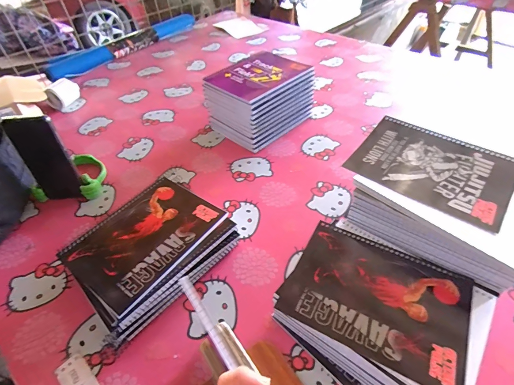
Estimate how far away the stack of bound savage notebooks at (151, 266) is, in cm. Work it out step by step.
Opposite edges: (93, 306), (223, 210)
Physical size: about 24.5 cm
Size in pixels = sqrt((223 - 93)^2 + (306 - 210)^2) = 162 px
Focal length: about 310 px
Depth = focal length * physical size / size in pixels = 310 * 24.5 / 162 = 46.9 cm
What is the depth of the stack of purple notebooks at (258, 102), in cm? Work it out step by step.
Opposite edges: (204, 102), (313, 102)
Physical size: about 24.8 cm
Size in pixels = 313 - 204 = 109 px
Depth = focal length * physical size / size in pixels = 310 * 24.8 / 109 = 70.5 cm
